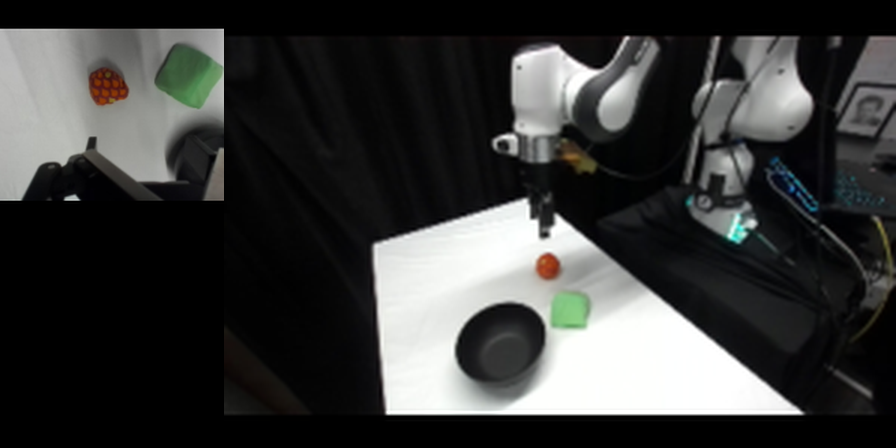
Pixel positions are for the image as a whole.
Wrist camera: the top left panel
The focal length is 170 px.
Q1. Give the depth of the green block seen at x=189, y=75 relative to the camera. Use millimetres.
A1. 268 mm

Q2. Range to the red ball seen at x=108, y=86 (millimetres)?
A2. 257 mm

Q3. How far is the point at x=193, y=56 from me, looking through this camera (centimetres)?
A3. 26.6 cm

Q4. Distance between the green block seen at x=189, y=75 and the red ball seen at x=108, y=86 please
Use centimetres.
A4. 13.0 cm

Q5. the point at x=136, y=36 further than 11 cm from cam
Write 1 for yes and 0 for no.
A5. 1

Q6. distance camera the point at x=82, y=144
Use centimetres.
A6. 34.8 cm

